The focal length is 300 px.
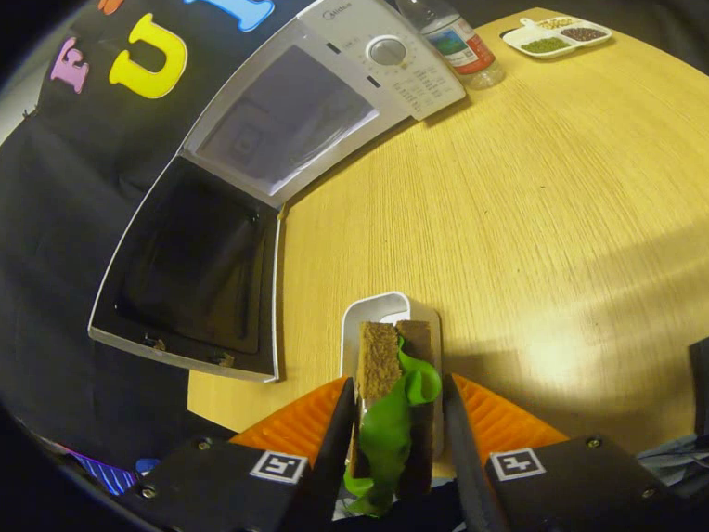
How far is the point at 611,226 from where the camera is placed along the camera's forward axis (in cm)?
15.9

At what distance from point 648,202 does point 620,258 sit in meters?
0.059

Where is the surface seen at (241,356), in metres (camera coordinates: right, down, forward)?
(-0.148, 0.132, 0.356)

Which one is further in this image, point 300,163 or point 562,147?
point 300,163

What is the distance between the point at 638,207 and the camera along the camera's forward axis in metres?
0.145

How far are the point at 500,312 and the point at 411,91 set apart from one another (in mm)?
302

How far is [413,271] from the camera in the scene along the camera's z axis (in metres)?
0.285

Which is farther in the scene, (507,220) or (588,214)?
(507,220)

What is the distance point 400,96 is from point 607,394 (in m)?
0.394

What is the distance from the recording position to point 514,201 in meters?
0.229

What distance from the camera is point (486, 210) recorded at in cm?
24.7

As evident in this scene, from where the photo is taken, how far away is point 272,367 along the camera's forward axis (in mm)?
381

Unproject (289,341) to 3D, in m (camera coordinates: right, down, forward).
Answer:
(-0.094, 0.120, 0.411)

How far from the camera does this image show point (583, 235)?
0.175 m

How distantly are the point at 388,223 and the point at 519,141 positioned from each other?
17.7cm

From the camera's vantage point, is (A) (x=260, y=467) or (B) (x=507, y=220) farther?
(B) (x=507, y=220)

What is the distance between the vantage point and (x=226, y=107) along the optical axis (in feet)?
1.113
